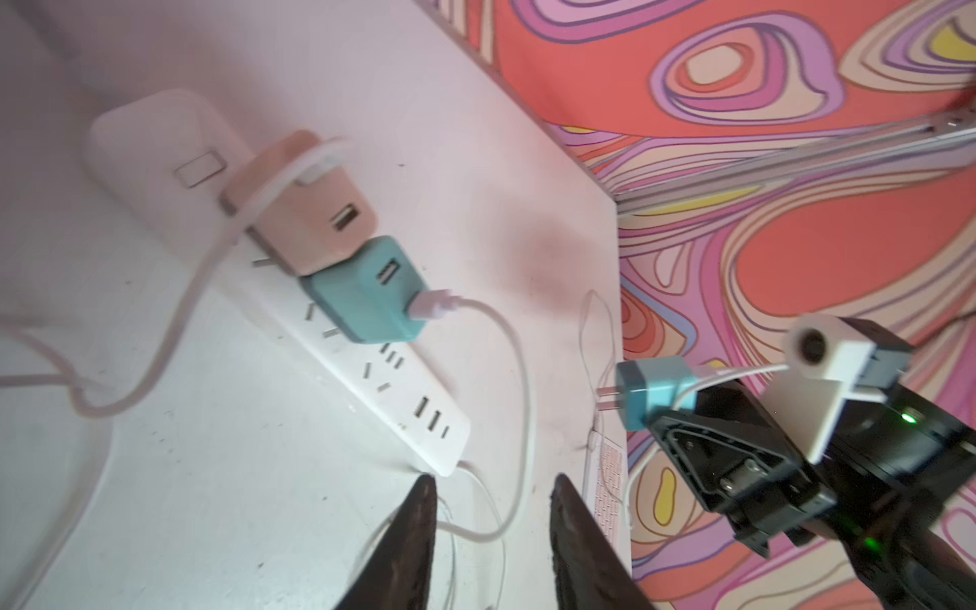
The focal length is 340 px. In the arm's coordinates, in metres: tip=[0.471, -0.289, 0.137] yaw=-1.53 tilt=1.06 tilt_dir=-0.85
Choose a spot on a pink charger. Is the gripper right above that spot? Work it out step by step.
Pink charger: at (311, 222)
Where the gripper would land: (286, 427)
Error right in the picture: about -0.022 m (measured in the arm's xy plane; from this camera angle, the point appears right of the landing spot)
Error up in the picture: about 0.080 m
Picture right, in the arm's axes = (cos(yaw), sin(yaw)) = (cos(-1.53), sin(-1.53)) = (0.041, -0.999)
Picture up, in the arm's axes = (-sin(yaw), cos(yaw)) = (0.999, 0.041)
Move = error right * picture right + error up * picture up = -0.022 * (0.041, -0.999) + 0.080 * (0.999, 0.041) = (0.079, 0.025) m
Goal = tip + move = (0.471, -0.289) + (0.079, 0.025) = (0.550, -0.264) m
Distance to move = sqrt(0.079^2 + 0.025^2) = 0.083 m
Lined up (within 0.02 m)? 0.083 >= 0.02, so no
